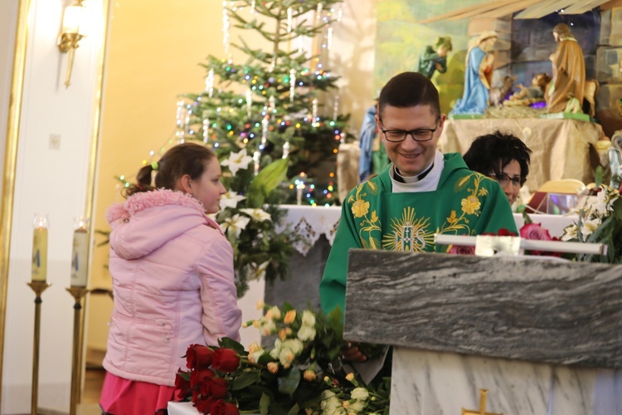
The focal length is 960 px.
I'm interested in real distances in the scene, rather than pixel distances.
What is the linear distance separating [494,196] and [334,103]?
7.81m

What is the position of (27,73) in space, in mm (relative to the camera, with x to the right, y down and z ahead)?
(-1915, -905, 6523)

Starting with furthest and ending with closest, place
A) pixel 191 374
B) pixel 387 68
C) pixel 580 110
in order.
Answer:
pixel 387 68
pixel 580 110
pixel 191 374

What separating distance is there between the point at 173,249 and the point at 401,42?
22.6 feet

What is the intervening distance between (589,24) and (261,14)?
11.6 ft

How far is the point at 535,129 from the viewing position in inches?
321

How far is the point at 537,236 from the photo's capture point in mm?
2029

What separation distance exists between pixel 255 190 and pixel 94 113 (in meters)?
2.28

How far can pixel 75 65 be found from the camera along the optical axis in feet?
22.5

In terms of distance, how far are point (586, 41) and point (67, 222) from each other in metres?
4.53

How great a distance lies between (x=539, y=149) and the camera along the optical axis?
8.16 metres

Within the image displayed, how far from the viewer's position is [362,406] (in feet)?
6.92

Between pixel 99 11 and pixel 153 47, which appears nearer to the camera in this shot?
pixel 99 11

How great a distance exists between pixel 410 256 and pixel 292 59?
26.3ft

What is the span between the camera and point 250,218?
5.04m

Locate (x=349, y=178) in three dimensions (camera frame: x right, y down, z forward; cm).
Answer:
(38, -28, 948)

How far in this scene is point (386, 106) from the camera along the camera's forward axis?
243 cm

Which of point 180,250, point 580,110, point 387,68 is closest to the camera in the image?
point 180,250

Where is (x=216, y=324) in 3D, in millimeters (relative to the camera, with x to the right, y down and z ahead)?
(-309, 382, 3145)

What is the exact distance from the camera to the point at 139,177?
3.60 meters

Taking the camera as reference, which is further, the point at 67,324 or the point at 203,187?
the point at 67,324

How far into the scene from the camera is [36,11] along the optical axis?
655 centimetres

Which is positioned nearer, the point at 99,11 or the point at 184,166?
the point at 184,166
